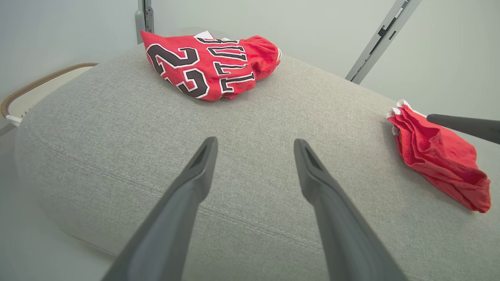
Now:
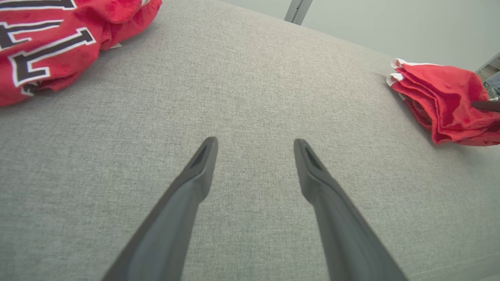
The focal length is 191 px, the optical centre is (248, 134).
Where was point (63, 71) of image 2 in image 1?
[238, 90]
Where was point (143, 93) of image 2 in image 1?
[268, 110]
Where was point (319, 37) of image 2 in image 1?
[377, 97]
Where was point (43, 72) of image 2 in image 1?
[231, 89]
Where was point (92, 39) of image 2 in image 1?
[254, 78]
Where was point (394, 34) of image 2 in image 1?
[450, 104]
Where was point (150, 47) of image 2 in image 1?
[269, 86]
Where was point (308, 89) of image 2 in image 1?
[366, 130]
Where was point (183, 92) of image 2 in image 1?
[289, 115]
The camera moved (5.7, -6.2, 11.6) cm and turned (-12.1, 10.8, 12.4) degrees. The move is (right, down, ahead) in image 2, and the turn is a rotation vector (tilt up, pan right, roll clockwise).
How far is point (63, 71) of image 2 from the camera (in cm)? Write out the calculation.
In image 1: (238, 90)
Lens distortion: too large to triangulate
Estimated depth: about 13.9 cm
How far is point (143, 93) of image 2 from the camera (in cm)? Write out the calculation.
In image 1: (268, 110)
Lens distortion: small
Without the rotation = (268, 110) rotated by (12.1, -10.8, -12.4) degrees = (222, 67)
Shift in x = 222 - 143 = 79 px
Pixels from centre = 222 - 248 = -26 px
Depth = (focal length * move right - pixels from centre * move ahead) / shift = (191 * 5.7 - (-26) * 11.6) / 79 = (1088.7 - (-301.6)) / 79 = 1390.3 / 79 = 17.6 cm
